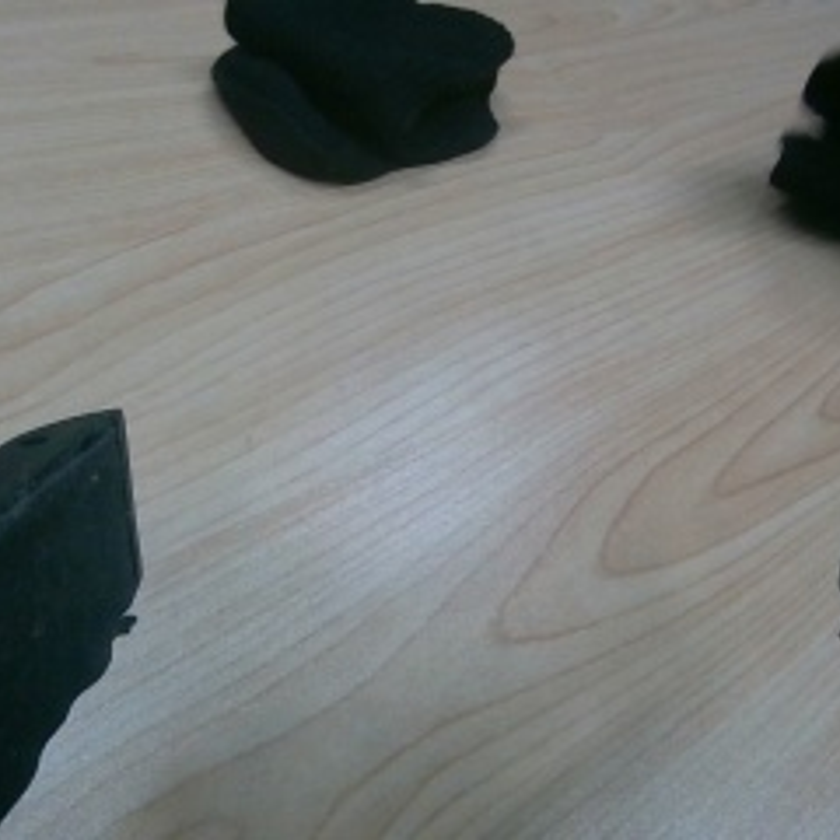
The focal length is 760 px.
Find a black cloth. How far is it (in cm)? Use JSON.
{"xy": [355, 78], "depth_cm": 22.2}
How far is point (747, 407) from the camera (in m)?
0.194
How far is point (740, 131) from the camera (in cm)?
31.3
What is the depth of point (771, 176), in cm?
26.5
